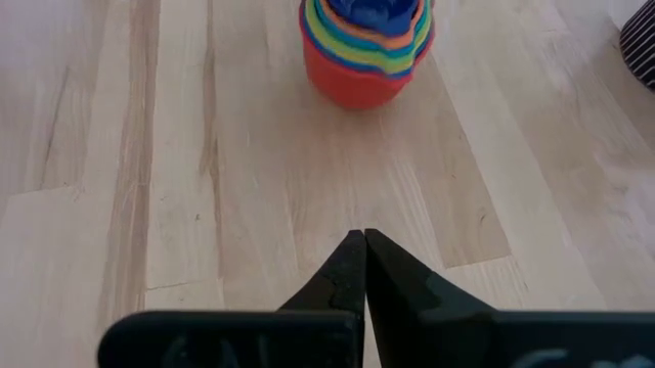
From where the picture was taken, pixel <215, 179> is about 23.1 centimeters away.
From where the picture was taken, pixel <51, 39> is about 27.9 centimeters away.
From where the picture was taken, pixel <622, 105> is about 27.2 centimeters away.
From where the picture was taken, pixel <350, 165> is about 23.9 centimeters away.
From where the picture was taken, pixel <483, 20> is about 30.8 centimeters away.
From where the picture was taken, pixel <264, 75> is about 27.1 centimeters away.
